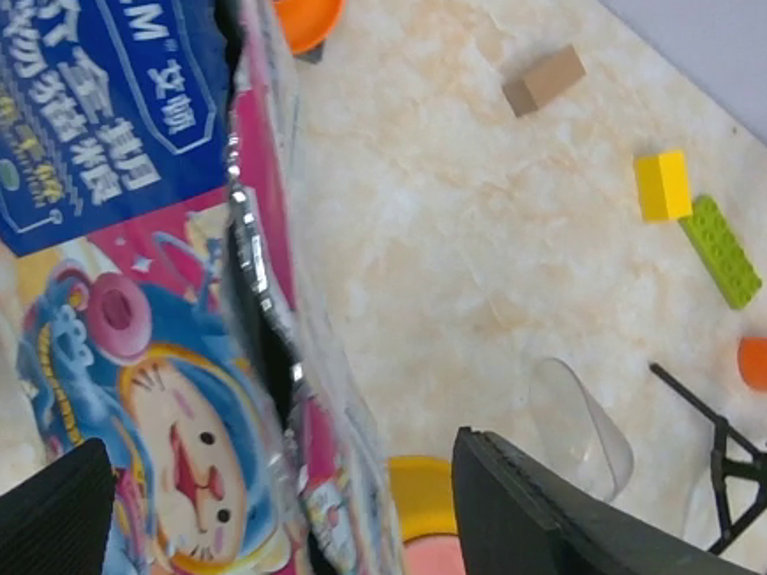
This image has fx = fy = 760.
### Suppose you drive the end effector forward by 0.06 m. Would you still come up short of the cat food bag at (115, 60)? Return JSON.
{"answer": true}

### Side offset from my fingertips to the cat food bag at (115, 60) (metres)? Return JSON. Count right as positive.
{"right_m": -0.047}

